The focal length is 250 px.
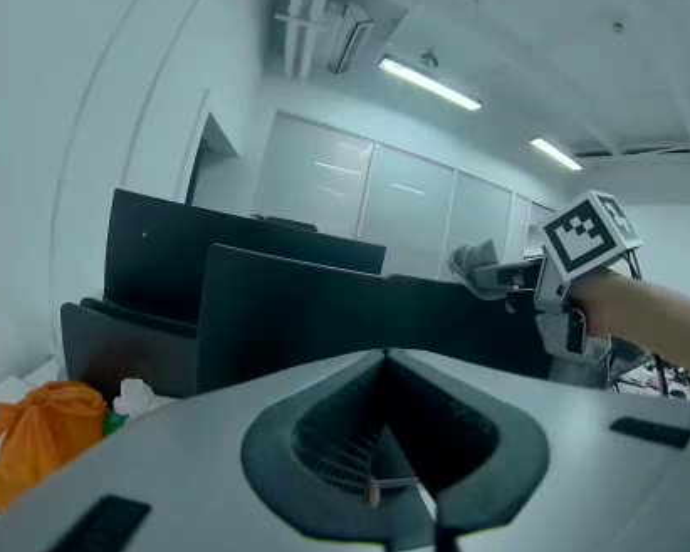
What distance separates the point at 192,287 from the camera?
0.507 metres

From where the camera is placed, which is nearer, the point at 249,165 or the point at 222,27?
the point at 222,27

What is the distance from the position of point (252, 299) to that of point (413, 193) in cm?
294.7

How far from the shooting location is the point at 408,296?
30.2 centimetres

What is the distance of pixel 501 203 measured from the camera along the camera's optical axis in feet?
10.571

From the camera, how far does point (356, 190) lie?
2740 millimetres

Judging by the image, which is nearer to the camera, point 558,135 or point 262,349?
point 262,349

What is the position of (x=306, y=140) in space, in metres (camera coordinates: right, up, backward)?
(-0.451, 1.447, -2.487)

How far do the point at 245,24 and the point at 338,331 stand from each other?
6.942 ft

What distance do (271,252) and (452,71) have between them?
348.6 centimetres

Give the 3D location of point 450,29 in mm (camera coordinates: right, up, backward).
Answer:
(1045, 2554, -1723)

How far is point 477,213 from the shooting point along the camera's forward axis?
124.12 inches

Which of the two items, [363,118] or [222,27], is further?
[363,118]

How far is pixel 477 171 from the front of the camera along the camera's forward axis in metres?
3.026

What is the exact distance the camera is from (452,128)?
2808mm

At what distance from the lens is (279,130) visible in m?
2.396

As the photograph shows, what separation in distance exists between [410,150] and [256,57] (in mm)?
1981
